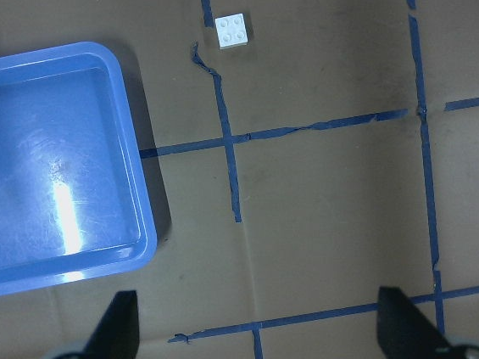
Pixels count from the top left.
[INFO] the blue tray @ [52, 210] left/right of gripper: left
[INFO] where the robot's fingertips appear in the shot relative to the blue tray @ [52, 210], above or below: below
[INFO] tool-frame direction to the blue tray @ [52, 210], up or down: down
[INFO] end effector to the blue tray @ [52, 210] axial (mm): 313
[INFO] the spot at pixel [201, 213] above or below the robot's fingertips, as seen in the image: above
